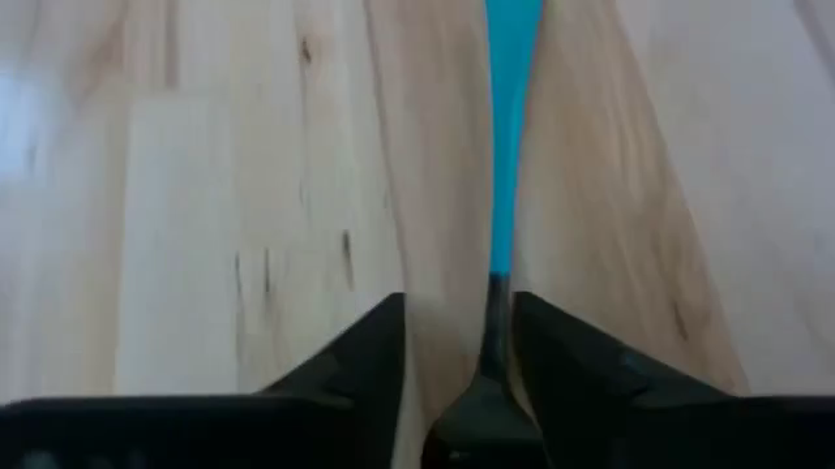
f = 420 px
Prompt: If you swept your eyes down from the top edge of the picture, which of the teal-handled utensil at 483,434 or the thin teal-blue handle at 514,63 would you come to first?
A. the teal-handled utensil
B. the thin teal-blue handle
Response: B

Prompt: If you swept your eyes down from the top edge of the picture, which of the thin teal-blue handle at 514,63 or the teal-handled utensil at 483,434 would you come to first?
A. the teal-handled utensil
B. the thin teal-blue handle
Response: B

